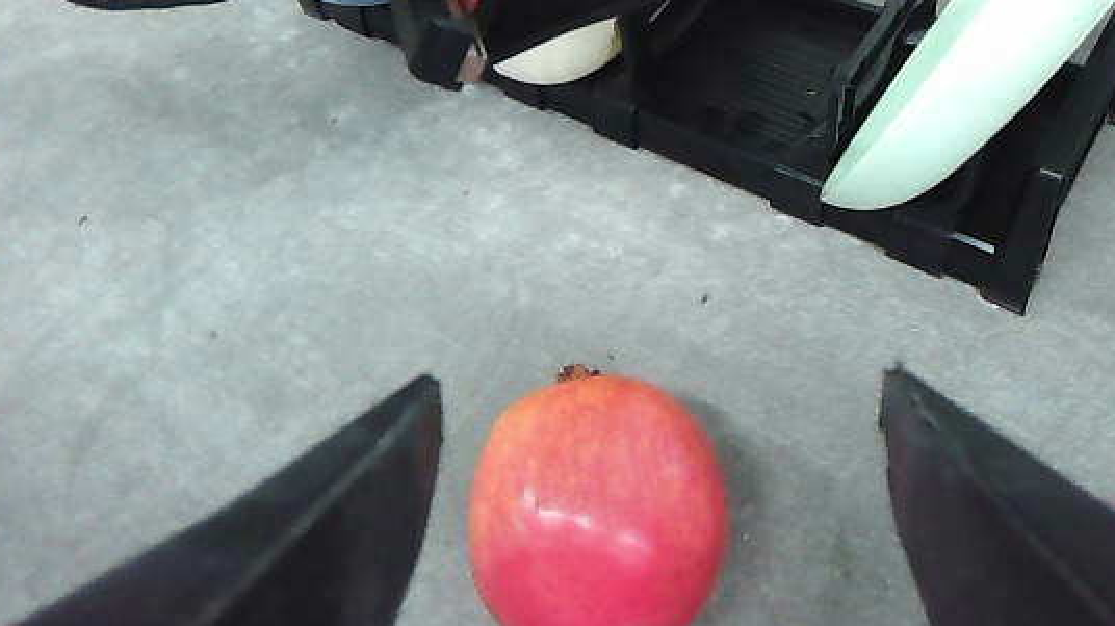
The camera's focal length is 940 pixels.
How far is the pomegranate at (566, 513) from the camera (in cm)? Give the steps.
Physical size ≈ 7.5 cm
Endpoints: (470, 493), (726, 547)
Apparent size = √((726 - 470)² + (547 - 493)²) = 262 px
Distance = focal length × physical size / apparent size = 940 × 7.5 / 262 = 26.9 cm
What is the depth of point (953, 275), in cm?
36.0
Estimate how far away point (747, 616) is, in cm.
29.5
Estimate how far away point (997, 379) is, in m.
0.333
